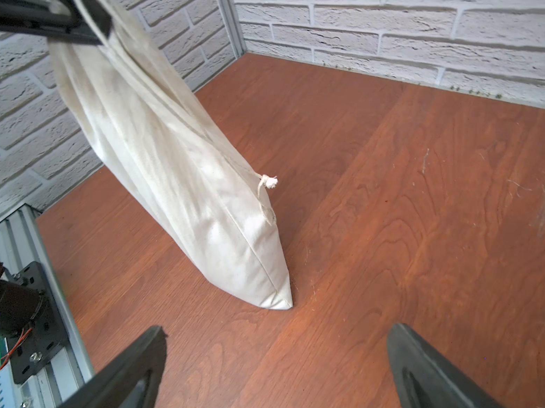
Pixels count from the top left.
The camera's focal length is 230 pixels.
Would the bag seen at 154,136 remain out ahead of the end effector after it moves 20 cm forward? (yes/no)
no

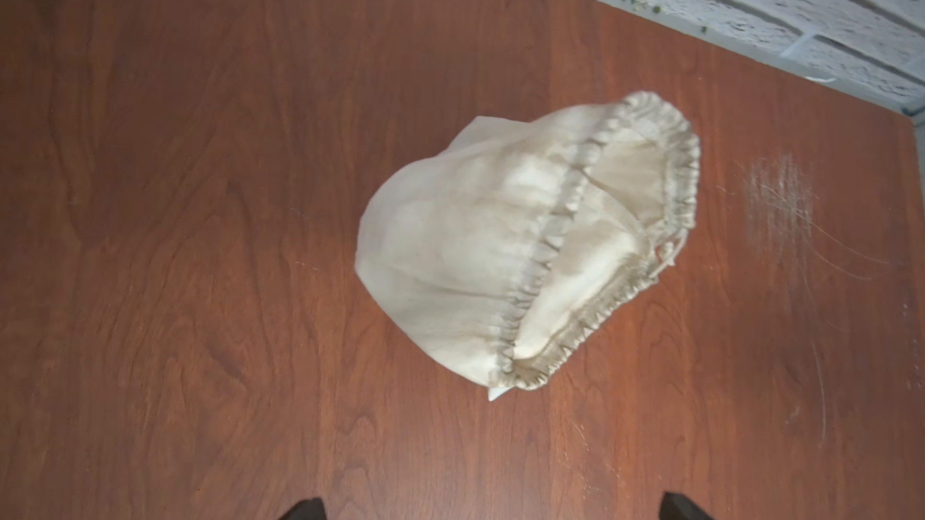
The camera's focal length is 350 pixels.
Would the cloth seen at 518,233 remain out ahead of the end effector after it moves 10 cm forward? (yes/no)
no

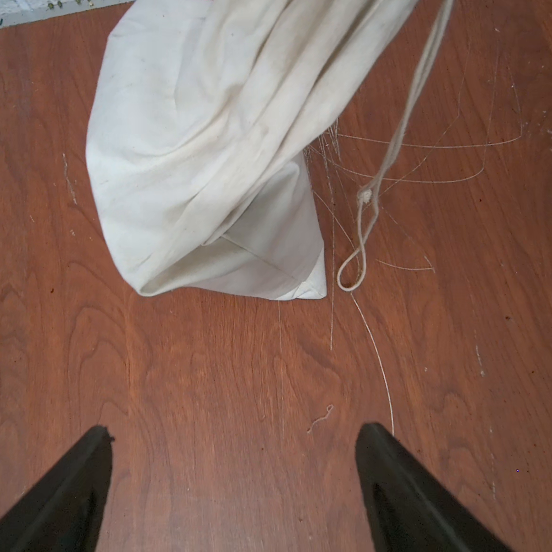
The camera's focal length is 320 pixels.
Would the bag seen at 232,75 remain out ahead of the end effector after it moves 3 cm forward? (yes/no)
yes

